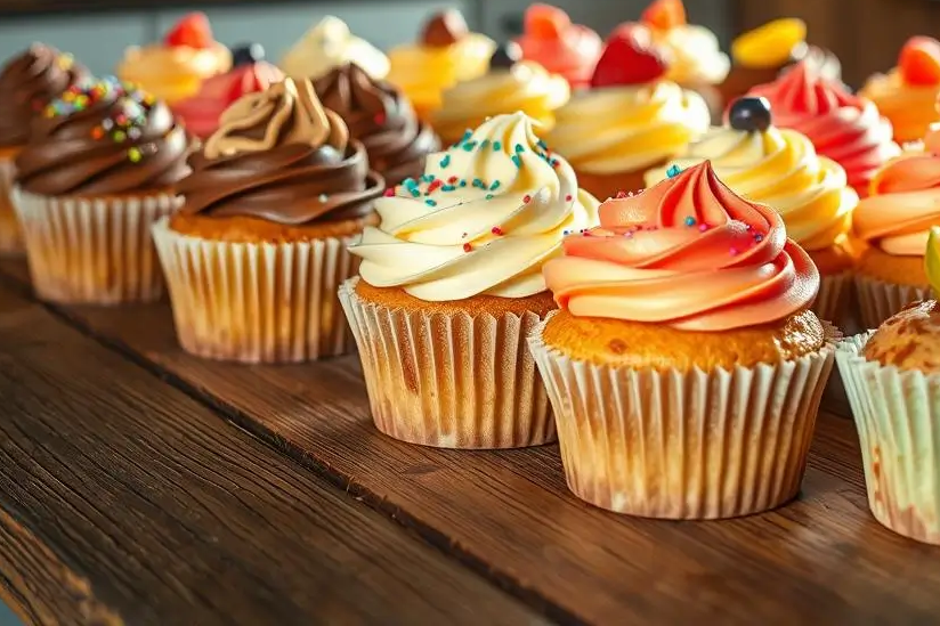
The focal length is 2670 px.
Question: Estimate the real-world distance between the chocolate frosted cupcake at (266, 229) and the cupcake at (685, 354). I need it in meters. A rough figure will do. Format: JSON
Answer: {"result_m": 0.18}

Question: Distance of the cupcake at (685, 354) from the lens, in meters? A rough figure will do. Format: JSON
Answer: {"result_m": 0.64}

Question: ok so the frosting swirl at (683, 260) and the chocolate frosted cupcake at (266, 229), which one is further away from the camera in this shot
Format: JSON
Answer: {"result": "chocolate frosted cupcake"}

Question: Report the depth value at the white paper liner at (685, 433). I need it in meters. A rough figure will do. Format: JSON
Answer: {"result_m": 0.64}

